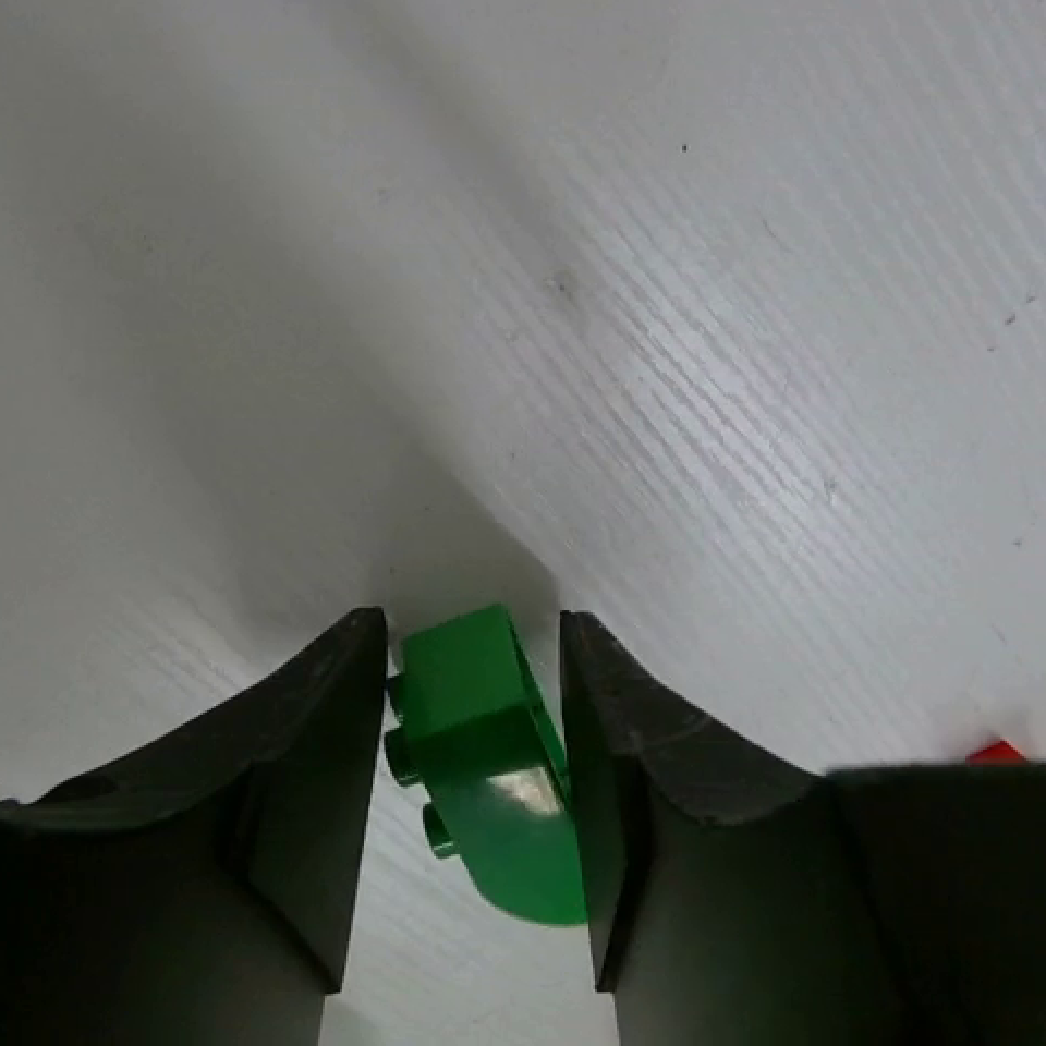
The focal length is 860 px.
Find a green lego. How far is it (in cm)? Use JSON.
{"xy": [484, 731], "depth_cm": 13.2}
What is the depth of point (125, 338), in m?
0.128
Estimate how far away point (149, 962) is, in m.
0.059
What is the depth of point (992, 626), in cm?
17.3
